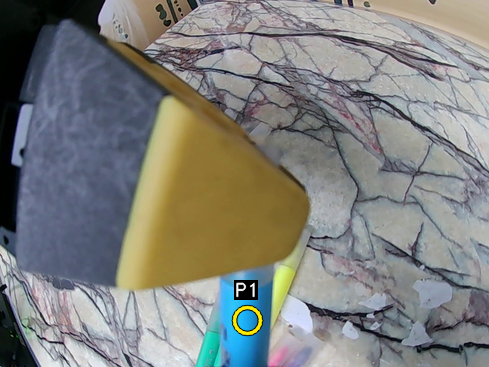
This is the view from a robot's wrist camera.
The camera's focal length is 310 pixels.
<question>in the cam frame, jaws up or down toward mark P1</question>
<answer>Up</answer>
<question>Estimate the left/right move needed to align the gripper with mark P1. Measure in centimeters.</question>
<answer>Left by 0.2 centimetres</answer>
